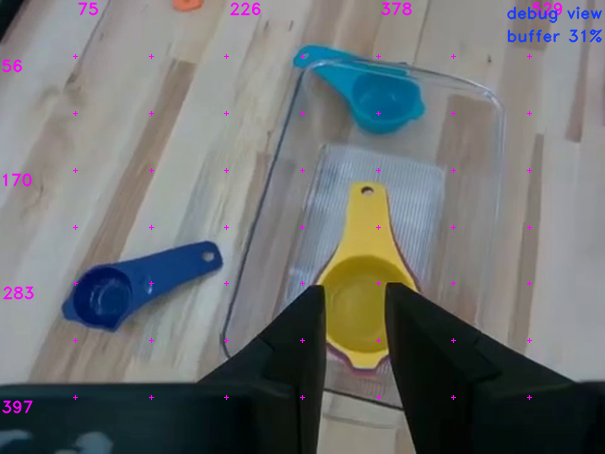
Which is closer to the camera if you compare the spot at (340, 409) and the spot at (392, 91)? the spot at (340, 409)
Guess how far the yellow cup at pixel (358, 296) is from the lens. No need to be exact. 0.32 metres
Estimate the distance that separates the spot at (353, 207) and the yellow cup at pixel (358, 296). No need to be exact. 0.07 metres
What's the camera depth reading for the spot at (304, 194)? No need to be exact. 0.40 metres
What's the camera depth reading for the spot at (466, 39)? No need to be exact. 0.44 metres
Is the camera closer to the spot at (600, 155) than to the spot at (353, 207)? no
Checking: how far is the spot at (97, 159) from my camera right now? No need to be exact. 0.42 metres
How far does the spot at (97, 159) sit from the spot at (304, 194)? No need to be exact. 0.21 metres
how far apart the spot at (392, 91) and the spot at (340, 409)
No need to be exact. 0.30 metres
